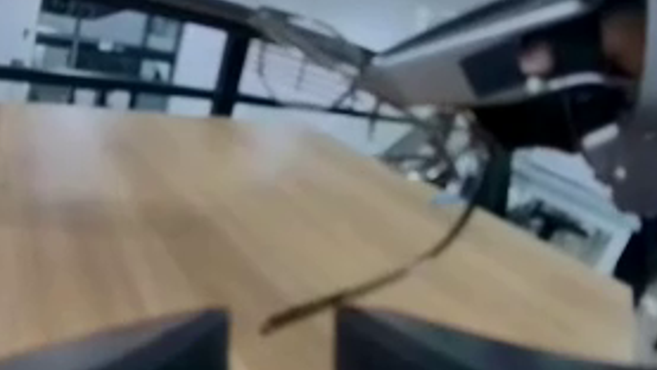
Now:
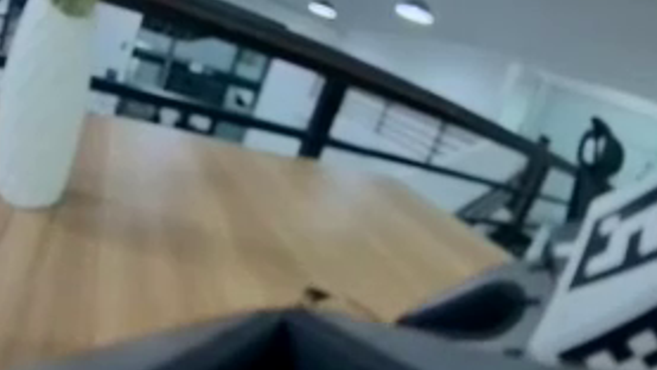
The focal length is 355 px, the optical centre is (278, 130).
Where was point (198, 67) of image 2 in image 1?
[107, 45]
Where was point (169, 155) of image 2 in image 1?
[64, 130]
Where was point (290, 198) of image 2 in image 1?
[197, 156]
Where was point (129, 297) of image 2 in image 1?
[24, 277]
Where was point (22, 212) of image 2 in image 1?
out of view
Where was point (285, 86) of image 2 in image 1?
[200, 53]
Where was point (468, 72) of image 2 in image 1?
[378, 19]
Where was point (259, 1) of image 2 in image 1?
out of view
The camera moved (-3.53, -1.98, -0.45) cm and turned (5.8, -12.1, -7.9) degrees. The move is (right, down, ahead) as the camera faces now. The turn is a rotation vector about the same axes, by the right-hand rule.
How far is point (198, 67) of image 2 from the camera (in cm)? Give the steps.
Match in image 1: (107, 45)
Lens distortion: too large to triangulate
Depth by eye ~ 620.4 cm
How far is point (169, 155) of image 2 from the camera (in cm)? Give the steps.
Match in image 1: (64, 130)
Lens distortion: too large to triangulate
Depth by eye ~ 52.2 cm
